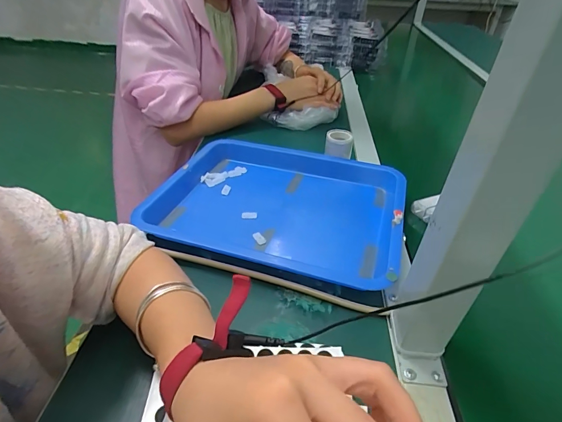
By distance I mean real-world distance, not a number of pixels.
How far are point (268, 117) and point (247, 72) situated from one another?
0.37 meters

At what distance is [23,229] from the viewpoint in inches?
9.73

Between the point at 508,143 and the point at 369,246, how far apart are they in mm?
270

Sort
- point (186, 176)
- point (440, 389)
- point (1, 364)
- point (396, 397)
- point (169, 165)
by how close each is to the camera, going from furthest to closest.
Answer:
point (169, 165), point (186, 176), point (440, 389), point (1, 364), point (396, 397)

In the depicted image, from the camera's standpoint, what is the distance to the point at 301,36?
1075mm

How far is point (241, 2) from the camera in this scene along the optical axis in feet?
2.58

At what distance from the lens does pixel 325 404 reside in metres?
0.15

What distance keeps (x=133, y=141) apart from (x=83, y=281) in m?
0.55

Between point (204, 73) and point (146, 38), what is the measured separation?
14.6 cm

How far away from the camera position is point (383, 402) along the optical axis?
0.16m

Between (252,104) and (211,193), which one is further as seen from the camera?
(252,104)

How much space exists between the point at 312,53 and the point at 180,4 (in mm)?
557

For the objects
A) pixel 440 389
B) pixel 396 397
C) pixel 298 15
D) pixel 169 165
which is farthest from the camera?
pixel 298 15

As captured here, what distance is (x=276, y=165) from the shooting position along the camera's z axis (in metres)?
0.59

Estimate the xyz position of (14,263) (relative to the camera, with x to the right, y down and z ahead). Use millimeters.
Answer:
(-187, 37, 245)

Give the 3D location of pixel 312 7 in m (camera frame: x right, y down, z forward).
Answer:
(0.121, -0.779, 1.335)

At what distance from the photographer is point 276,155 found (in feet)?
1.92

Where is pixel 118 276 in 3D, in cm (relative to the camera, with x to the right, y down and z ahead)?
(-14.0, 5.6, 30.1)

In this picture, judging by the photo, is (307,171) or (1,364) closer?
(1,364)

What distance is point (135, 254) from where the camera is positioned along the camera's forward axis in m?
0.31

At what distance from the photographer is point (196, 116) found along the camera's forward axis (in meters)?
0.67

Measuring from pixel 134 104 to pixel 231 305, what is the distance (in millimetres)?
616
